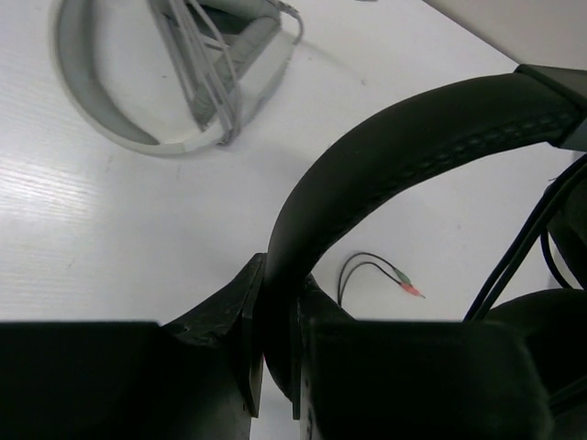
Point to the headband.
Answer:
[417,133]

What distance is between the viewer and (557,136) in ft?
0.257

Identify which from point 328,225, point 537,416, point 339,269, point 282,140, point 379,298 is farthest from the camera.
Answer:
point 379,298

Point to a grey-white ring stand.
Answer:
[197, 139]

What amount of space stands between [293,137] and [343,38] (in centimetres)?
14.4

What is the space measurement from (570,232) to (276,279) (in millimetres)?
107

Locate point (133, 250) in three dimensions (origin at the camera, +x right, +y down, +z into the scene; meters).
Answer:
(-0.160, 0.027, 0.359)

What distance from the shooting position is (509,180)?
0.621 m

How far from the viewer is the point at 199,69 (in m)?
0.300

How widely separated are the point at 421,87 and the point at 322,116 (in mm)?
173

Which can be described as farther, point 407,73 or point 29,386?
point 407,73

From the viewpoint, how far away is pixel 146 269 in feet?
1.202

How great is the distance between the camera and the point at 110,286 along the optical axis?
1.156ft

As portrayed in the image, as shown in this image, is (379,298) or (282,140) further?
(379,298)

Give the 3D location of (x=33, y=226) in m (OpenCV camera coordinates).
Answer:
(-0.233, 0.003, 0.320)

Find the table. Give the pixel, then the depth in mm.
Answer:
[111, 238], 349 mm

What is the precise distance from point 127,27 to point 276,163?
0.651 feet

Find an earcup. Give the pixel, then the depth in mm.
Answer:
(541, 316), 157 mm

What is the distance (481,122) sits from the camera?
0.257 ft

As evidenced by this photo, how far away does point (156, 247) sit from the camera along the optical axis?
36.9cm

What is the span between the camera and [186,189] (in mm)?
377
